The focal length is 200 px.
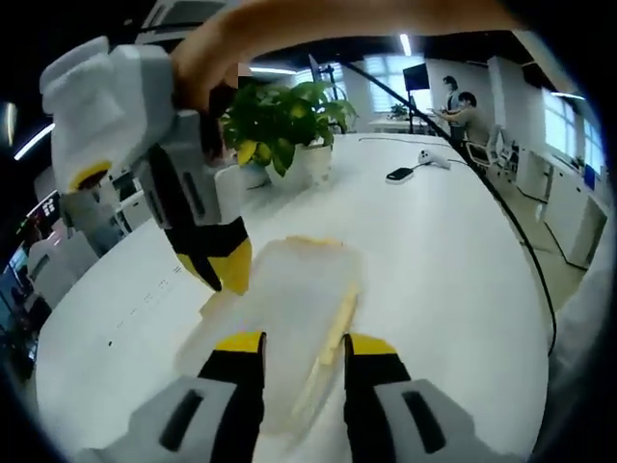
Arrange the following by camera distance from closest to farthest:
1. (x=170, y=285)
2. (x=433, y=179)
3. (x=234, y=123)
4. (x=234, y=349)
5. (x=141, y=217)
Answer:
(x=234, y=349)
(x=170, y=285)
(x=234, y=123)
(x=433, y=179)
(x=141, y=217)

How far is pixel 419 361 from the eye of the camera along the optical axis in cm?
14.0

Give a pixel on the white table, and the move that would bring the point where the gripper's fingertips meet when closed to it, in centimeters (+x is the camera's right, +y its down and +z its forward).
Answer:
(443, 270), offset (18.4, -0.9, 9.6)

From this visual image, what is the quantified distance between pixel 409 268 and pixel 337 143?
3.774ft

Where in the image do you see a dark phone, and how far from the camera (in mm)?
(399, 175), 496 mm

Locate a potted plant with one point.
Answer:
(284, 125)

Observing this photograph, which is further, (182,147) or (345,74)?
(345,74)

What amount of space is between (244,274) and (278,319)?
0.10 m

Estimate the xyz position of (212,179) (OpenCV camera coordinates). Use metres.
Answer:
(-0.046, -0.029, 0.091)

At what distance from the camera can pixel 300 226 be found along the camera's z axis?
0.38 m

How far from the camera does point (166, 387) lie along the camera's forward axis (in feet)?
0.47

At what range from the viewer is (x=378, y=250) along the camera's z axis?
0.932ft

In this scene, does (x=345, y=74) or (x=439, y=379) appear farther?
(x=345, y=74)

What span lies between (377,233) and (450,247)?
0.406 feet

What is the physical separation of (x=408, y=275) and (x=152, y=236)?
68.2 centimetres

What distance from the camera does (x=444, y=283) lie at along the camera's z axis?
0.20m

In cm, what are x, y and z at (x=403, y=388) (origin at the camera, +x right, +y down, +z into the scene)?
(3.5, 5.3, 5.1)

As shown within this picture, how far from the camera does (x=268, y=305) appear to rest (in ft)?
0.73

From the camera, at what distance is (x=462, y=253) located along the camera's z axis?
0.23 m

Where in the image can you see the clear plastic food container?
(289,318)

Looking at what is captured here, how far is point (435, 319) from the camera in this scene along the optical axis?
0.17 meters
